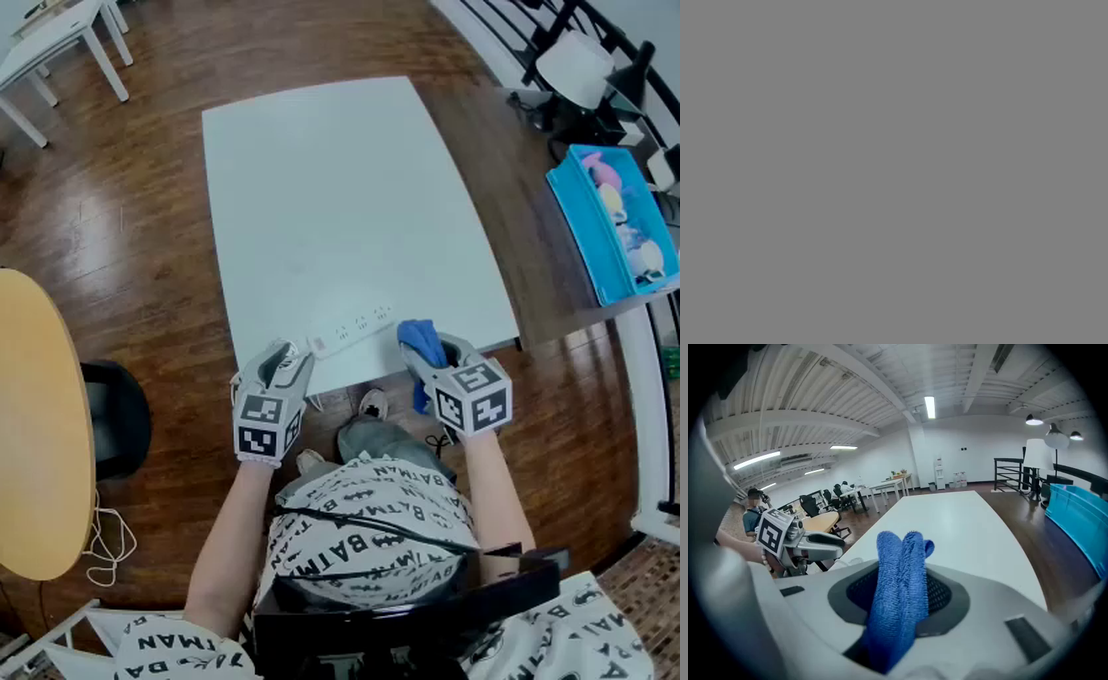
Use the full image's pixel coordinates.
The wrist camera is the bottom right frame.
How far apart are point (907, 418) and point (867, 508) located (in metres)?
3.71

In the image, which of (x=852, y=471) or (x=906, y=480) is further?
(x=852, y=471)

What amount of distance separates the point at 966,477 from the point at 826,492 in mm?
6001

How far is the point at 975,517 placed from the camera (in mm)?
365

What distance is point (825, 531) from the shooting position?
2.139 feet

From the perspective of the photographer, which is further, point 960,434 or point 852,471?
point 852,471

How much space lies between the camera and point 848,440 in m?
3.53

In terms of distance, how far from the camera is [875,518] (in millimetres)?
2633

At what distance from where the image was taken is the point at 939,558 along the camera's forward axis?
246 mm

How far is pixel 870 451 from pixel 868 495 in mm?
2138

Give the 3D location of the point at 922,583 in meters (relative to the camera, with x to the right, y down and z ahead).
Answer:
(0.017, 0.054, 0.062)

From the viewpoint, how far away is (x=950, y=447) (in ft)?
9.69

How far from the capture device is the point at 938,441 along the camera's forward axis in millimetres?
3009

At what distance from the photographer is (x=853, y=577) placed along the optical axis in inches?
2.39

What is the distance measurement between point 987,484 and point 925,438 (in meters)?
2.85

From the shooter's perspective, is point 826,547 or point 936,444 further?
point 936,444

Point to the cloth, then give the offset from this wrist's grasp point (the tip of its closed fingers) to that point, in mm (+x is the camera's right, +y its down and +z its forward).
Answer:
[900, 586], offset (8, 3, -45)

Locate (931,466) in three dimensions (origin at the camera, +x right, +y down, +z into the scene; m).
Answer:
(1.232, -1.660, 3.424)
